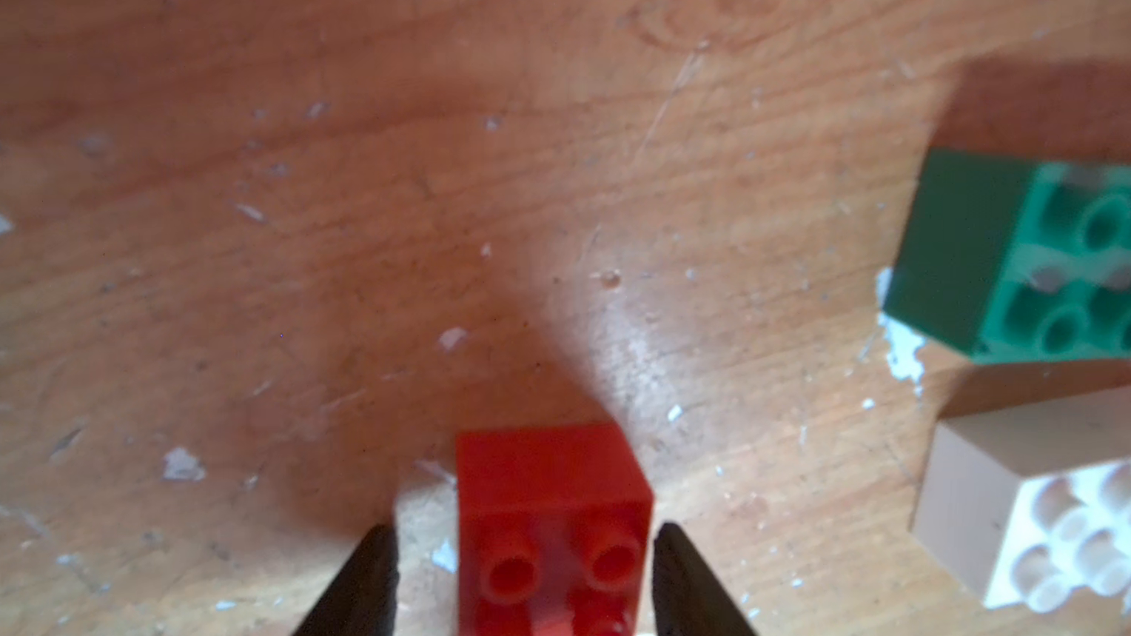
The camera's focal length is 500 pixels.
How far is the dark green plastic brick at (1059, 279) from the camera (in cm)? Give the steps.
Actual size: about 3.0 cm
Opposite edges: (1053, 360), (1068, 163)
Apparent size = sqrt((1068 - 1053)^2 + (360 - 163)^2) = 198 px
Distance = focal length * actual size / apparent size = 500 * 3.0 / 198 = 7.6 cm
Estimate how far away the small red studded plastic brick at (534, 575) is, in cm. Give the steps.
Actual size: about 2.9 cm
Opposite edges: (458, 574), (641, 577)
Apparent size = sqrt((641 - 458)^2 + (577 - 574)^2) = 183 px
Distance = focal length * actual size / apparent size = 500 * 2.9 / 183 = 7.9 cm
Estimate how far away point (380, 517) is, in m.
0.10
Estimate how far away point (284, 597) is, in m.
0.10
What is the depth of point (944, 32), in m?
0.09
